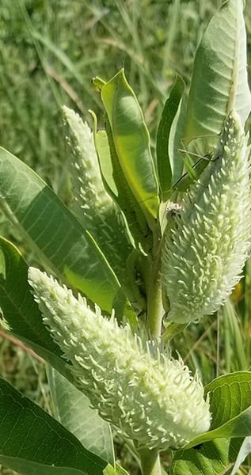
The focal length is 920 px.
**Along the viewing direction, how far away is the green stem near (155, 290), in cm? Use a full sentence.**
Looking through the camera, the green stem near (155, 290) is about 41.0 centimeters away.

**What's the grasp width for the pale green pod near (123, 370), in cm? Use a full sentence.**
For the pale green pod near (123, 370), the width is 3.5 centimeters.

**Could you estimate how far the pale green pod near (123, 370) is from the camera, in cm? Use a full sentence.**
Relative to the camera, the pale green pod near (123, 370) sits at a depth of 36.2 centimeters.

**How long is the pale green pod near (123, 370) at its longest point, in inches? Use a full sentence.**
The physical length of the pale green pod near (123, 370) comes to roughly 3.6 inches.

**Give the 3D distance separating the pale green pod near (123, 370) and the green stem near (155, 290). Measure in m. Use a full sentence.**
The estimated distance from the green stem near (155, 290) to the pale green pod near (123, 370) is 0.057 meters.

